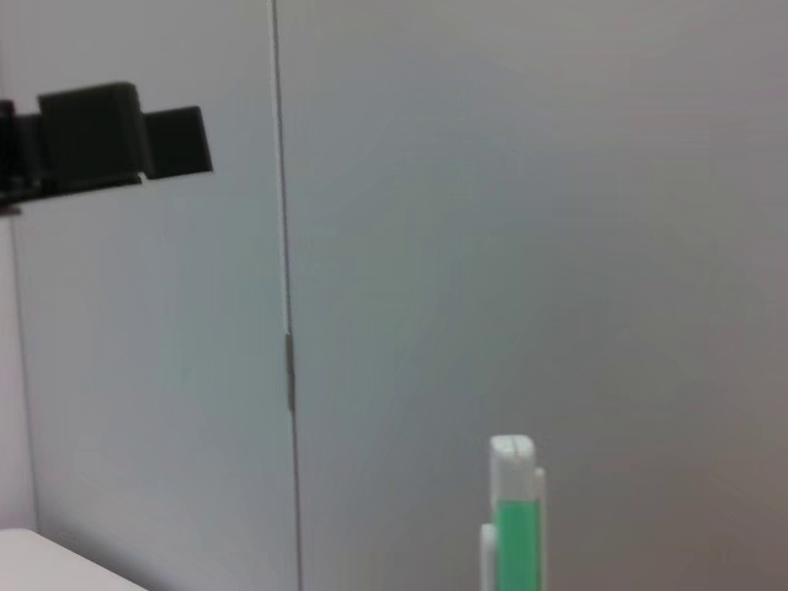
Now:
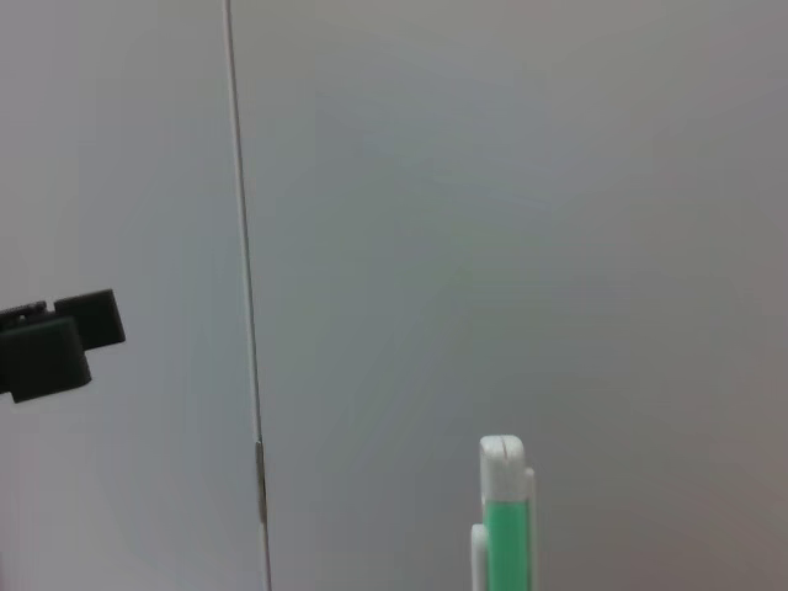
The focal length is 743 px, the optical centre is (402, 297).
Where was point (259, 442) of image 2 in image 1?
[289, 334]
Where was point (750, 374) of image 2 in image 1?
out of view
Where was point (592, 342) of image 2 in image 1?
[630, 233]
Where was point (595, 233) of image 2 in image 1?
[641, 120]
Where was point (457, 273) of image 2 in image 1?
[495, 164]
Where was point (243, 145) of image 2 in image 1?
[281, 32]
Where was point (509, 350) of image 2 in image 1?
[544, 241]
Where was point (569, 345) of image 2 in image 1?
[606, 236]
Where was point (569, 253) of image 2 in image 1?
[613, 141]
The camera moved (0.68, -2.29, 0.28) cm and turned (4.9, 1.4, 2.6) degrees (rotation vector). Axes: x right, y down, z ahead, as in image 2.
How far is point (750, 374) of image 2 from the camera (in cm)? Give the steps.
Same point in image 1: out of view, so can't triangulate
Estimated depth ≈ 27.6 cm
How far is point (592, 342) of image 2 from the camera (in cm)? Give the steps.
Same point in image 1: (630, 233)
Lens distortion: small
Corrected for the turn = (630, 233) rotated by (-4.9, -1.4, -2.6) degrees = (608, 287)
Parallax in y = 287 - 342 = -55 px
Pixels from centre = 287 - 297 = -10 px
Depth = (focal length × move down - pixels from centre × move ahead) / parallax = (743 × (-2.29) - (-10) × 0.28) / (-55) = (-1701.47 - (-2.8)) / (-55) = -1698.67 / (-55) = 30.9 cm
